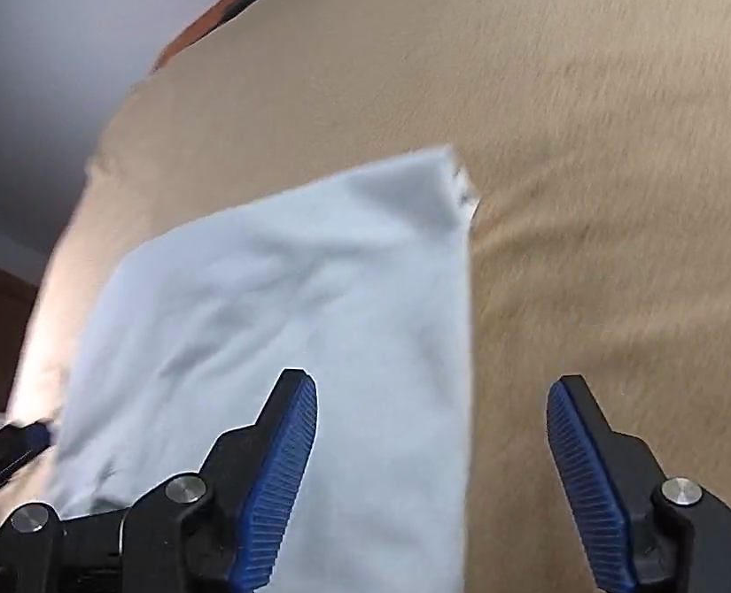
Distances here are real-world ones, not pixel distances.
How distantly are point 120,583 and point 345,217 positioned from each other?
0.161 m

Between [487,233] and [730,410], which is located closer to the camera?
[730,410]

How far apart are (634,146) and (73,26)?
0.735 meters

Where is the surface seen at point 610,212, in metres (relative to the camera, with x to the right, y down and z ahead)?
(0.069, -0.023, 0.144)

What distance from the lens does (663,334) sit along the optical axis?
122 mm

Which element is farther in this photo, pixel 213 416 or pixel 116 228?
pixel 116 228

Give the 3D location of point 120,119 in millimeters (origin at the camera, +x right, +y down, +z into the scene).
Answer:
(-273, -187, 541)

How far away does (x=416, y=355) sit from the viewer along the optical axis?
0.159 metres

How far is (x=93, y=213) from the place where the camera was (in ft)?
1.542

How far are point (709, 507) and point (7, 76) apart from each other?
1.008m

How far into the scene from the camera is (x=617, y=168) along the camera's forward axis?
147 mm

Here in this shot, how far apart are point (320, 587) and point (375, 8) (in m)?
0.282

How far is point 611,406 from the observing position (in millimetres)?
124

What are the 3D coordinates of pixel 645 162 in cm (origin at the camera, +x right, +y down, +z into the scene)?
(8.0, -3.8, 14.1)

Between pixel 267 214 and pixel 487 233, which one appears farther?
pixel 267 214

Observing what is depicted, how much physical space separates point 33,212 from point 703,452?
151.1 cm

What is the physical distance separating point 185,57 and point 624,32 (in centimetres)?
42.9

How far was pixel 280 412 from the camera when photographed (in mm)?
103

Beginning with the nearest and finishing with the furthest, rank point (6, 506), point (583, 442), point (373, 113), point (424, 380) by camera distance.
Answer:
1. point (583, 442)
2. point (424, 380)
3. point (373, 113)
4. point (6, 506)

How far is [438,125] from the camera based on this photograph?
20.5 cm

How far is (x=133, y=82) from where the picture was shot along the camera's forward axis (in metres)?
0.705

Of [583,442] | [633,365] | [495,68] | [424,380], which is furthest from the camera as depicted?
[495,68]

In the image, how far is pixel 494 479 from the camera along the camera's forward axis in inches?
5.37
